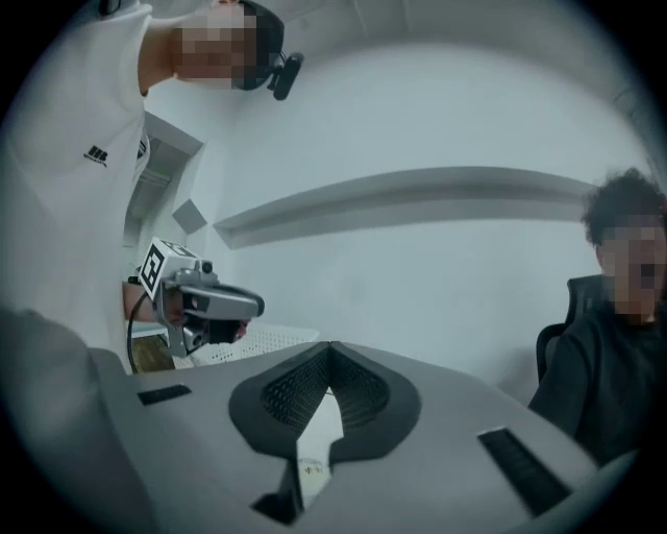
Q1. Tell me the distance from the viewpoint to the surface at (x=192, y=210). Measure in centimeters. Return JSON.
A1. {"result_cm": 81.0}

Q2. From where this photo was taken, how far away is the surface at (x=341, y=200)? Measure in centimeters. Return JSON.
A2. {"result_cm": 73.7}

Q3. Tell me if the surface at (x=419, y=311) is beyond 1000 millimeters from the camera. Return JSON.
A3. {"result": false}

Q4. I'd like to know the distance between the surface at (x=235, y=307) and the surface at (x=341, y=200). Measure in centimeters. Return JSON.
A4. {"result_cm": 69.6}

